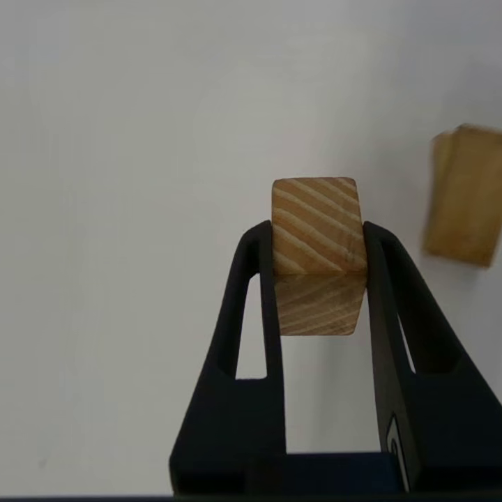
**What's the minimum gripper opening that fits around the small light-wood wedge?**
About 2.4 centimetres across.

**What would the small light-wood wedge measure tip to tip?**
My estimate is 4.6 centimetres.

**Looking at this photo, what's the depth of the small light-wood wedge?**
11.7 centimetres or so.

